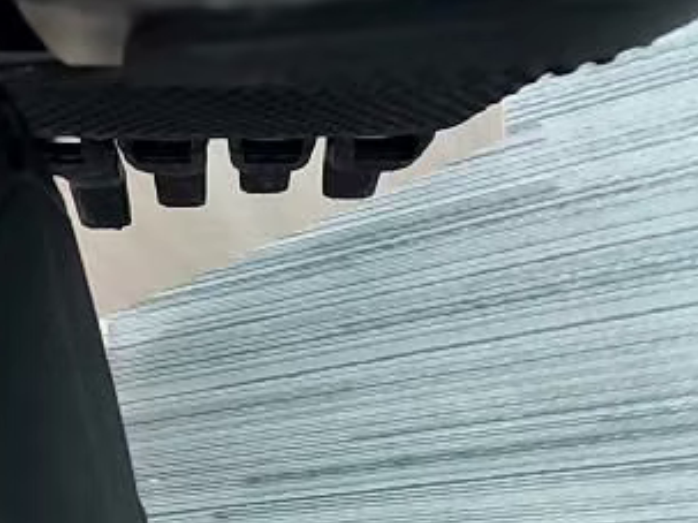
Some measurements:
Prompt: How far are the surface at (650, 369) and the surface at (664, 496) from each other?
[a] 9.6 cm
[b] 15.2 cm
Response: a

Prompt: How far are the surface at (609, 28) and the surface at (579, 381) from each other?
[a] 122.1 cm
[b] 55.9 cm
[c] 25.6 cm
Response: b

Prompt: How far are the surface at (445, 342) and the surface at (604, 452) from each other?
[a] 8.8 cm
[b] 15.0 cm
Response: b

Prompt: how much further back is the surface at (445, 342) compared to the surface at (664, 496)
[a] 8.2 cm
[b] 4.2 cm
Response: a

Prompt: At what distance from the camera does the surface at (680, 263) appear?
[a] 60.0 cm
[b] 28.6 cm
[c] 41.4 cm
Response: a

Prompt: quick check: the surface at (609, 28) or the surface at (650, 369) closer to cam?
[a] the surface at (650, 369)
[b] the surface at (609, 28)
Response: b

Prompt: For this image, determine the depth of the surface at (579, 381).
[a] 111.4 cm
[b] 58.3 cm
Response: b

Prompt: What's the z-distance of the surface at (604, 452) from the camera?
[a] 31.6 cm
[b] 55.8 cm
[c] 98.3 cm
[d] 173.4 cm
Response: b

